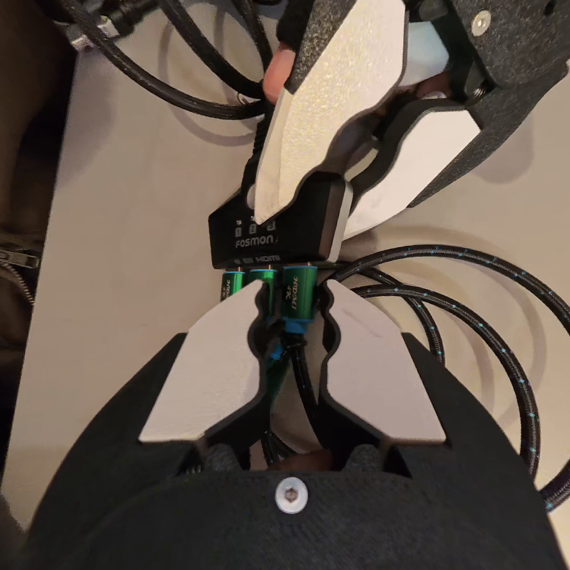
Say the depth of the box at <253, 243>. -> about 15 cm
Tell me if the beige table at <127, 222> is farther away than pixel <277, 391>. Yes or no? -> yes
Please identify which of pixel <189, 85> and pixel <545, 32> is nearest the camera. -> pixel <545, 32>
